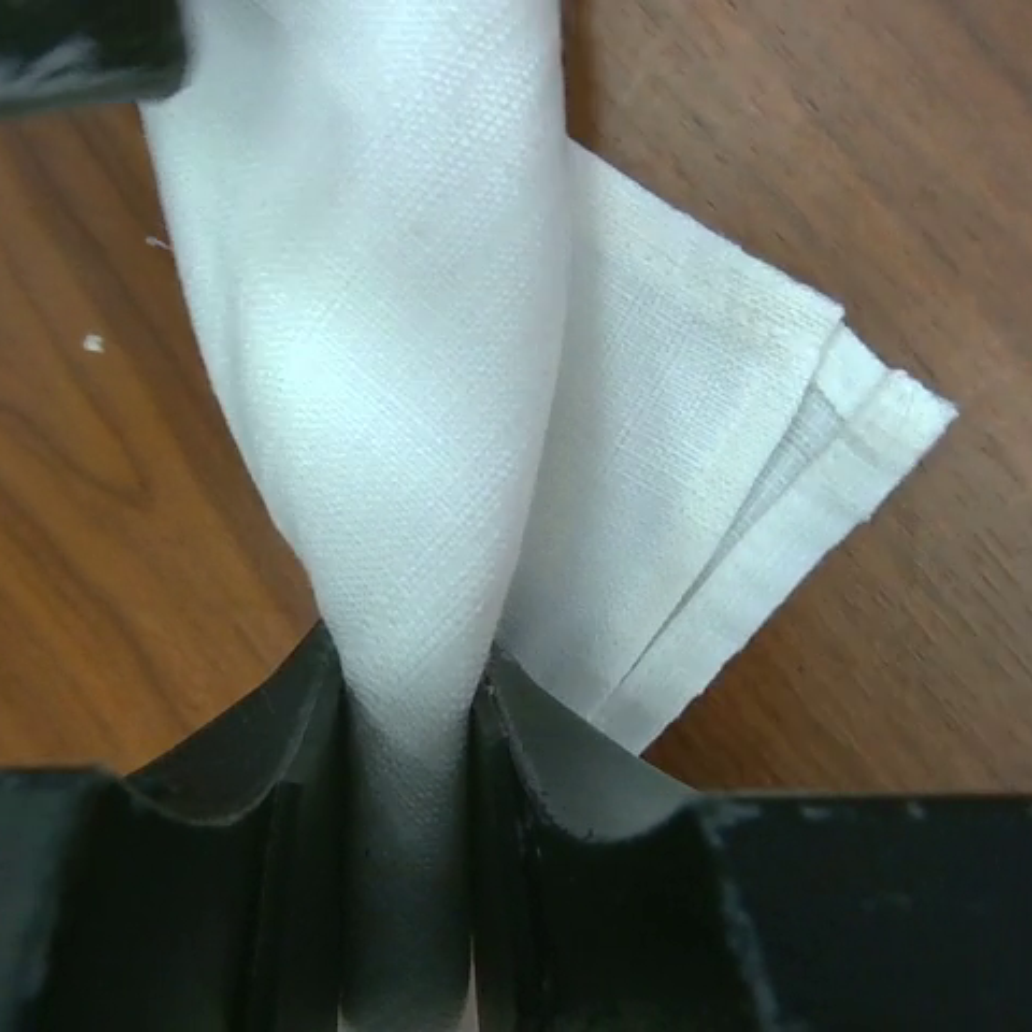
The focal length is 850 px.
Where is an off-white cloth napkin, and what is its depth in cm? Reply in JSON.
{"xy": [437, 299], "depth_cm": 10.2}
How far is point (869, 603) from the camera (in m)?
0.125
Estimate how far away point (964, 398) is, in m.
0.115
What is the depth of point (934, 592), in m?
0.122
